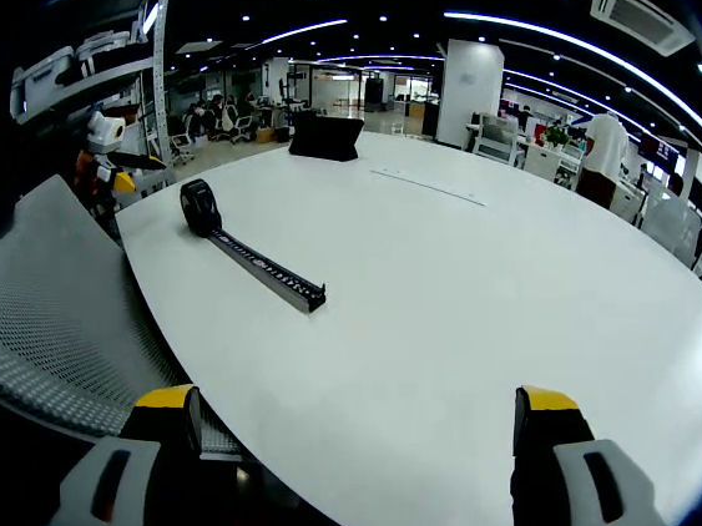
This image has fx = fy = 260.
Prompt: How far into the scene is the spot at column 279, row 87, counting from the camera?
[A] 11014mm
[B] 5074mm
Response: [B] 5074mm

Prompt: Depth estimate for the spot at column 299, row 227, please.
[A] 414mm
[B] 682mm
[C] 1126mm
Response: [A] 414mm

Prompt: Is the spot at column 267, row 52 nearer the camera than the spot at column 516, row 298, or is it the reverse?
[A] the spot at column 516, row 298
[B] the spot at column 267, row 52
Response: [A] the spot at column 516, row 298

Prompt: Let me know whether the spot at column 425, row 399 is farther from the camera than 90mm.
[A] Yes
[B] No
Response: [A] Yes

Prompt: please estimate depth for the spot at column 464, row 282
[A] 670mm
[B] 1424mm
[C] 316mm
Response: [C] 316mm

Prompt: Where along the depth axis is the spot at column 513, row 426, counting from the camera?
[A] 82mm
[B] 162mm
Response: [B] 162mm

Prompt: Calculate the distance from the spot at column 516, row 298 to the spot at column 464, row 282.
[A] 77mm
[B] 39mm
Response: [A] 77mm

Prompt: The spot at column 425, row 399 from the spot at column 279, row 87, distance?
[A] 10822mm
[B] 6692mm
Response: [B] 6692mm

